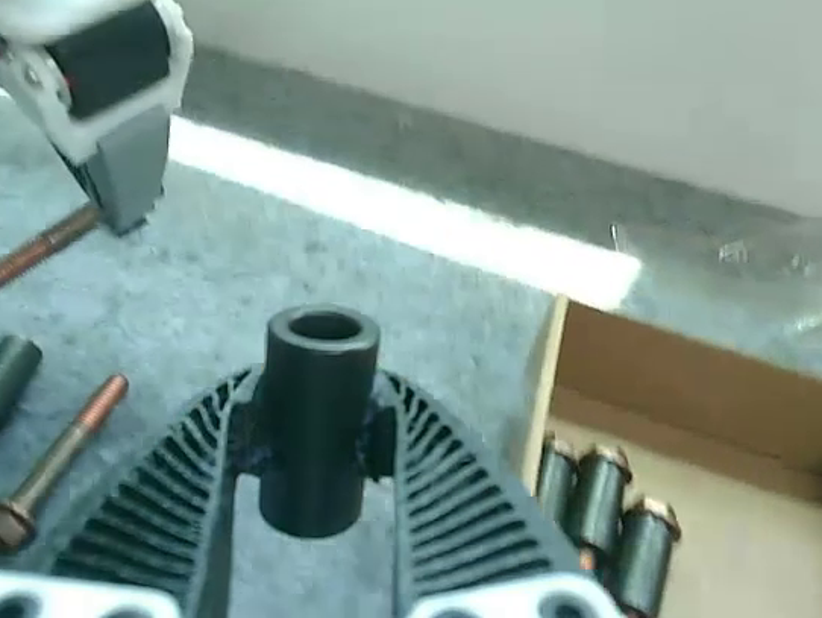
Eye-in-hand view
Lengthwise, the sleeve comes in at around 0.04 m.
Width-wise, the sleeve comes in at 0.02 m.
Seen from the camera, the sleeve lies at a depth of 0.11 m.
